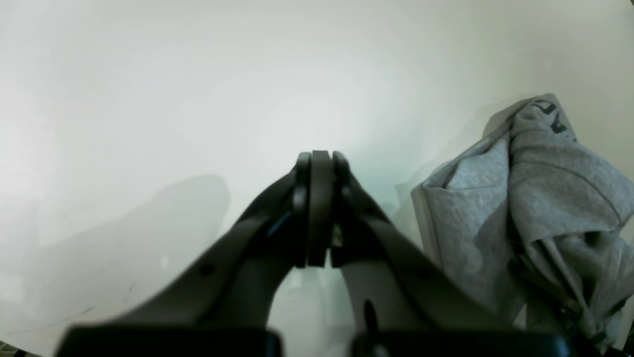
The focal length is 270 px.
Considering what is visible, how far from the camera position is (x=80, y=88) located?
14.4 centimetres

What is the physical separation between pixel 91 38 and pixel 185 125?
64 millimetres

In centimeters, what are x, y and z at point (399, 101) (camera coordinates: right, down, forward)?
(6.2, -6.5, 21.8)

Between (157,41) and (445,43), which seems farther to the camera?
(445,43)

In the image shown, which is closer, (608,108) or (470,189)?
(470,189)

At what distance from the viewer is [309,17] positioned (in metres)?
0.189

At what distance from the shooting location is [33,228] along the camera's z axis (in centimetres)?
13.8

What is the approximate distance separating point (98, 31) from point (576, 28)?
460 mm

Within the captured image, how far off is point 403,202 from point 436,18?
0.527 feet

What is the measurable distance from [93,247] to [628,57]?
2.026 ft

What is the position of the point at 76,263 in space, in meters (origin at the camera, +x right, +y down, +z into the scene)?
(-0.134, 0.045, 0.145)

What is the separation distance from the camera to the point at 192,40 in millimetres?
162

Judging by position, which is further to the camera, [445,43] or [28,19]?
[445,43]

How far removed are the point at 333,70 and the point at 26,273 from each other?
21.6 centimetres

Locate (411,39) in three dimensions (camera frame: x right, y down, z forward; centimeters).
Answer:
(7.4, -11.6, 22.1)

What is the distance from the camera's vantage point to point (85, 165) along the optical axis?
0.145 metres

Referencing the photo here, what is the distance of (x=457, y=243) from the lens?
202mm

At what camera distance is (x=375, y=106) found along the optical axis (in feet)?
0.688

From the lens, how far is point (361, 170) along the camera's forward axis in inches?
8.07

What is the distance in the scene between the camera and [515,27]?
0.877 ft

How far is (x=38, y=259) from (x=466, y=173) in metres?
0.279

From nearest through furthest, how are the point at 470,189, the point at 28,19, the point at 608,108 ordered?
the point at 28,19 → the point at 470,189 → the point at 608,108

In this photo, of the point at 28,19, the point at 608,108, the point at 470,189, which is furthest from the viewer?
the point at 608,108
